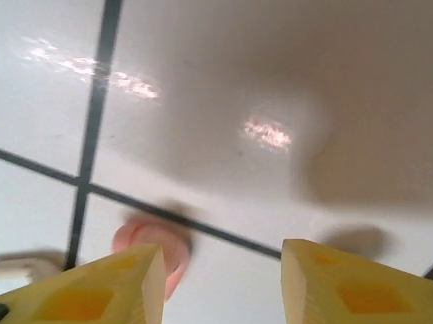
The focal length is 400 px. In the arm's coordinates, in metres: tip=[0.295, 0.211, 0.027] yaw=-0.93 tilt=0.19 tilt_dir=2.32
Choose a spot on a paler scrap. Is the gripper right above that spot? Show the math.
Paler scrap: pixel (18, 265)
Where the gripper would land: (232, 211)
Gap right in the picture ≈ -0.075 m
Gap up in the picture ≈ -0.033 m
Picture right, in the arm's axes = (cos(yaw), sin(yaw)) = (cos(-0.93), sin(-0.93)) = (0.598, -0.802)
Picture up, in the arm's axes = (-sin(yaw), cos(yaw)) = (0.802, 0.598)
Move = gap right · picture right + gap up · picture up = -0.075 · (0.598, -0.802) + (-0.033) · (0.802, 0.598) = (-0.071, 0.040) m
Goal = tip + move = (0.295, 0.211) + (-0.071, 0.040) = (0.224, 0.251) m
Distance to move = √((-0.071)² + 0.040²) = 0.081 m
Lined up (within 0.02 m)? 0.081 ≥ 0.02, so no
